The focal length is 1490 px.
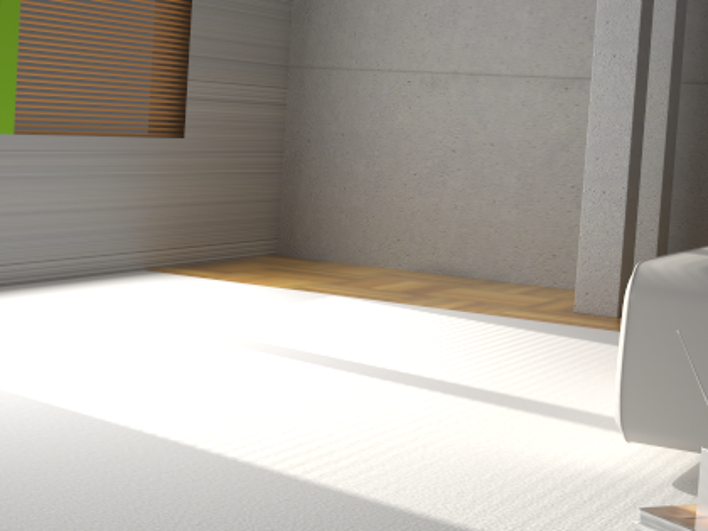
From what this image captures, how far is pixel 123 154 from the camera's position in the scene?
7.11 meters

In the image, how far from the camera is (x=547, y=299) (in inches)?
290

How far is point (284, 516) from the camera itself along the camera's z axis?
10.2ft

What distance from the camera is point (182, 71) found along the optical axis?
26.0 feet

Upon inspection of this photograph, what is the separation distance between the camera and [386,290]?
23.8 ft

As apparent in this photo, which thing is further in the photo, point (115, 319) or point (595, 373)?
point (115, 319)

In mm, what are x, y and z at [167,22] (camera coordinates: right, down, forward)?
(-943, -1231, 7466)

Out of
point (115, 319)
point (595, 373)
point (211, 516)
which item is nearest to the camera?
point (211, 516)

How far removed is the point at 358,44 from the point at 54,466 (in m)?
5.29

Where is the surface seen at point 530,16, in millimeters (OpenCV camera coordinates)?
(915, -1308, 7887)

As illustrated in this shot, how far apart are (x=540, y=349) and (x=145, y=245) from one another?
2.44m

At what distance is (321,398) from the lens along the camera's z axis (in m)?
4.41

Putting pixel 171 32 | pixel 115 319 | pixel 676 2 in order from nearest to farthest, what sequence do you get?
pixel 115 319 → pixel 676 2 → pixel 171 32

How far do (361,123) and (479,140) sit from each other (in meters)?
0.70

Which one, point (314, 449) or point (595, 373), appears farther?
point (595, 373)

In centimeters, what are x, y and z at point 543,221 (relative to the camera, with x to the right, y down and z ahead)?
(98, -23, 793)

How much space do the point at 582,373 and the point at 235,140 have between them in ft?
10.9

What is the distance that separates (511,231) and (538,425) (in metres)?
3.81

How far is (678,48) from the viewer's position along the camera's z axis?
7.32 m

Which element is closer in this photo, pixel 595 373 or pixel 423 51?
pixel 595 373

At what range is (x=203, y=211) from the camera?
25.7 ft

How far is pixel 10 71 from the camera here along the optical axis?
6268mm

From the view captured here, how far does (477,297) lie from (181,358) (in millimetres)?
2600
